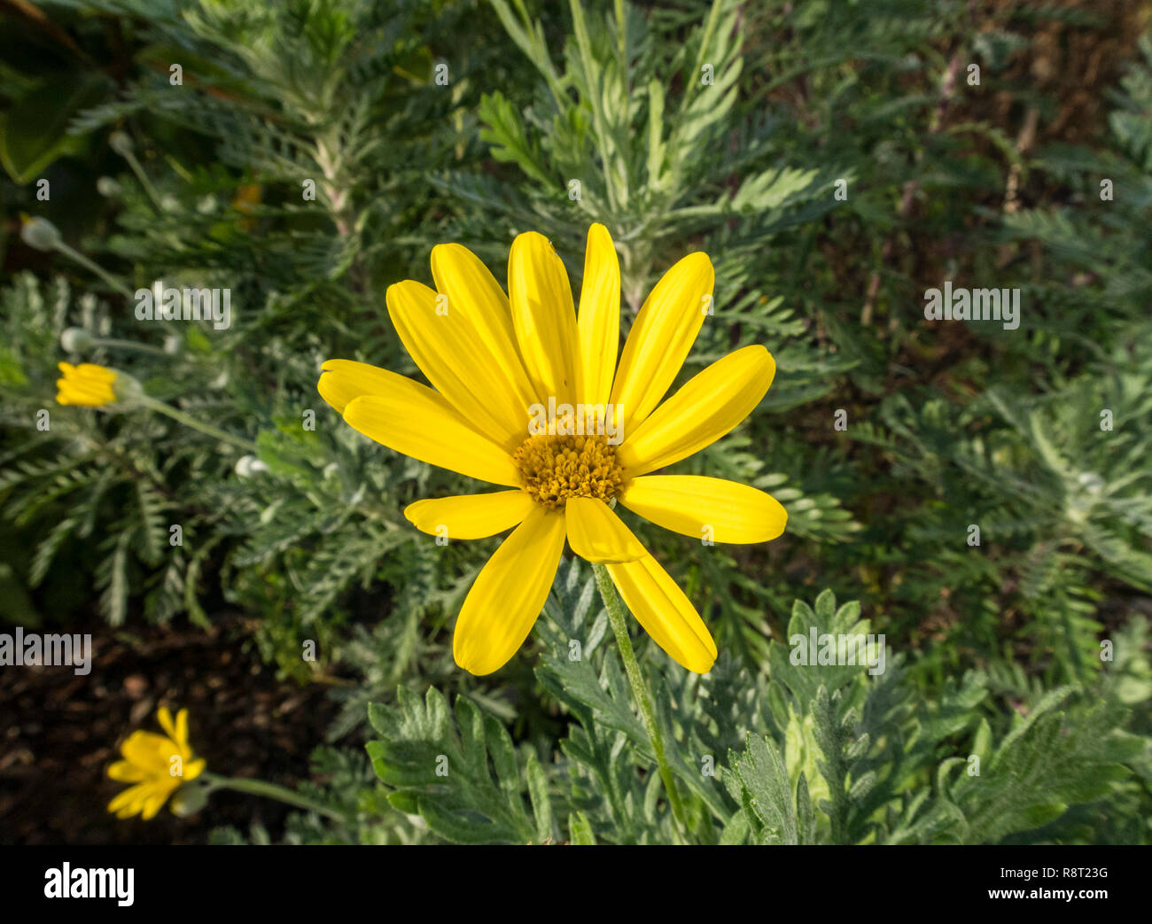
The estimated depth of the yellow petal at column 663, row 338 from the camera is 116 millimetres.
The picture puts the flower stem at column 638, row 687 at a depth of 108 millimetres.
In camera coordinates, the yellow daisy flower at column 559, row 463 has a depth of 118 millimetres.
